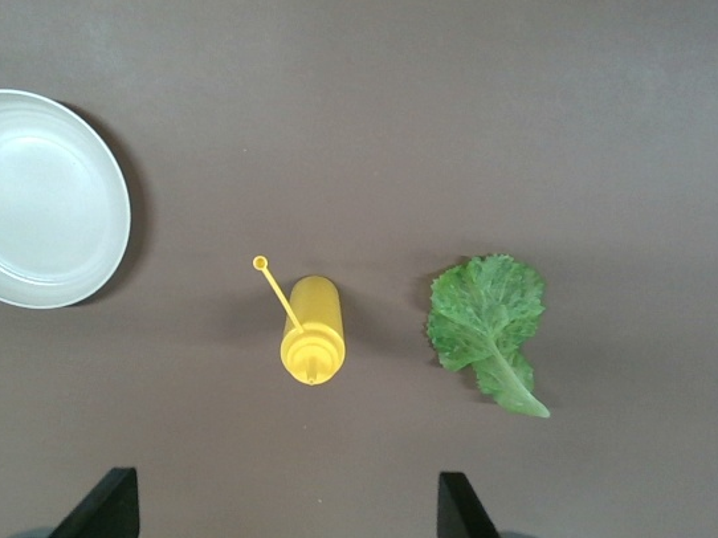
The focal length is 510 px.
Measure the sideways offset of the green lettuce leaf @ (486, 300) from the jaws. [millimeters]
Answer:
About 166 mm right.
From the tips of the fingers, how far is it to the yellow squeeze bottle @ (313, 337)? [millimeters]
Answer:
206 mm, roughly.
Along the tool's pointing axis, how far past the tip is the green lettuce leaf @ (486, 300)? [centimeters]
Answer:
Around 32.7 cm to go.
